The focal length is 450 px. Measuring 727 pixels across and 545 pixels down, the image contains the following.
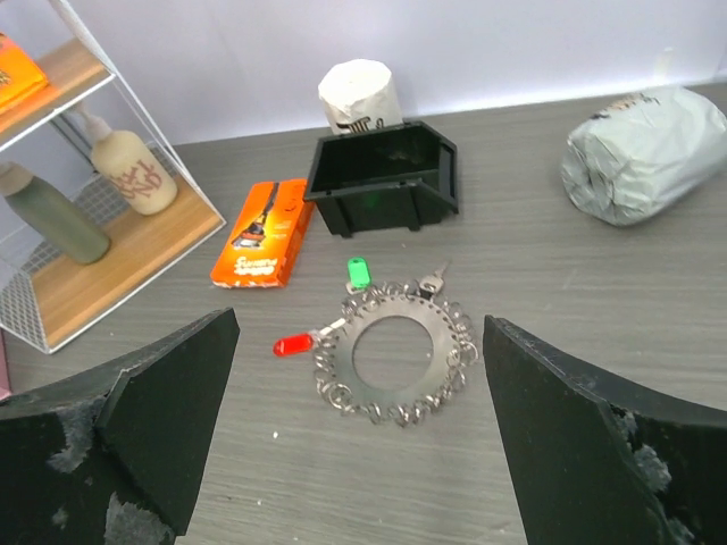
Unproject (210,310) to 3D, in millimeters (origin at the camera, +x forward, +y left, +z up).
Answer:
(572, 199, -50)

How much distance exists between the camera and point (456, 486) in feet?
1.22

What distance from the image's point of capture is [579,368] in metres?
0.10

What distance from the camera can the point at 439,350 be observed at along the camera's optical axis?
452mm

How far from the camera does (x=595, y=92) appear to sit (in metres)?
0.62

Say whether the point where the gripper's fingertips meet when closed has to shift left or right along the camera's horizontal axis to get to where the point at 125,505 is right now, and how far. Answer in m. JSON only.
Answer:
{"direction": "left", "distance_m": 0.042}

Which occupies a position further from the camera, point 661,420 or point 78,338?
point 78,338

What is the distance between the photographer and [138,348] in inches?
22.34

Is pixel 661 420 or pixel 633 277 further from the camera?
pixel 633 277

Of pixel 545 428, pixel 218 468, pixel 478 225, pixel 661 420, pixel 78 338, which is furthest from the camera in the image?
pixel 78 338

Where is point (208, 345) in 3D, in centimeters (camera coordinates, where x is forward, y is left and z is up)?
(12.6, 4.4, -2.1)

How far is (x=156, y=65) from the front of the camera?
29.78 inches

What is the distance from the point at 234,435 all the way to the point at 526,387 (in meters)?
0.41

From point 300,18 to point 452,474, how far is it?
62.5cm

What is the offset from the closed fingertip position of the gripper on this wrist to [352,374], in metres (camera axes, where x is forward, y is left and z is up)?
(0.313, 0.010, -0.088)

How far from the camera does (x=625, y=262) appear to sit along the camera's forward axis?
453 mm

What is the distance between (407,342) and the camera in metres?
0.47

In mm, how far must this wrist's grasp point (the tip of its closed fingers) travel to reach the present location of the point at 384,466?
295

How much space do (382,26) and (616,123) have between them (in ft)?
1.18

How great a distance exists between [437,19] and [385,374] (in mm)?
479

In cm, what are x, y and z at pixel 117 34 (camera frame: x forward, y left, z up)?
(72.4, 40.8, 39.1)

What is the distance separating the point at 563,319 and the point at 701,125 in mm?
222

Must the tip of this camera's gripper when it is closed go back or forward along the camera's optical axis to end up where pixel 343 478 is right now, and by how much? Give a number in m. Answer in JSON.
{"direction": "forward", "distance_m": 0.252}

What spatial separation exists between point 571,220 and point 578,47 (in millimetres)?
267

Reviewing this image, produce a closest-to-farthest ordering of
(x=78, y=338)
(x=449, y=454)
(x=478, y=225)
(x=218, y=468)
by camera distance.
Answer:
(x=449, y=454), (x=218, y=468), (x=478, y=225), (x=78, y=338)

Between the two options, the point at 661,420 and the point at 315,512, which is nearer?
the point at 661,420

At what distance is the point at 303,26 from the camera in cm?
65.0
